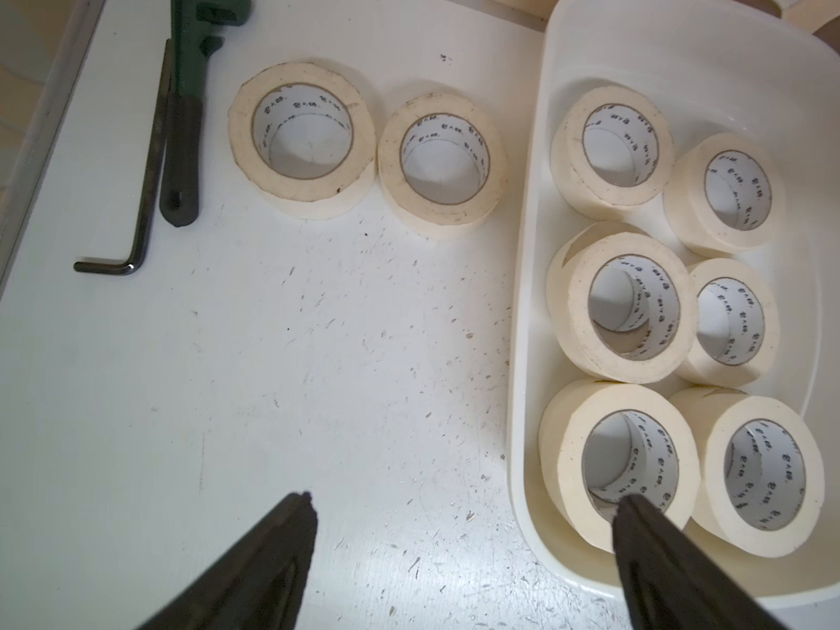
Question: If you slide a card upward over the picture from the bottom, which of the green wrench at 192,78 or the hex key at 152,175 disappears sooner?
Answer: the hex key

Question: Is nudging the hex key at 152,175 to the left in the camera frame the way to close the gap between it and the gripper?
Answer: no

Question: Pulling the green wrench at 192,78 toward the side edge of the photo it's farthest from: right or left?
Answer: right

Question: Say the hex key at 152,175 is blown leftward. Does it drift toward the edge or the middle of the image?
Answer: the edge

